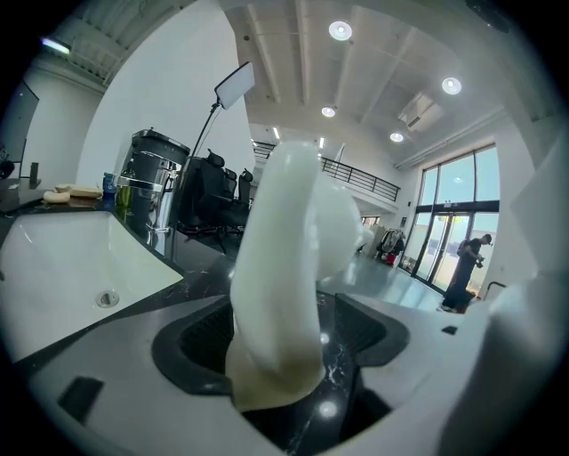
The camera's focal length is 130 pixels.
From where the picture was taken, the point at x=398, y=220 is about 5.07 m away.
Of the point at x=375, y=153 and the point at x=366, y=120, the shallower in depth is the point at x=366, y=120.
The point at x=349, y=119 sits 4.81 m from the camera.
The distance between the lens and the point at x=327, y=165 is 5.88 m.
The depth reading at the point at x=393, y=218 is 5.39 m.
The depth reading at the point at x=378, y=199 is 5.43 m.
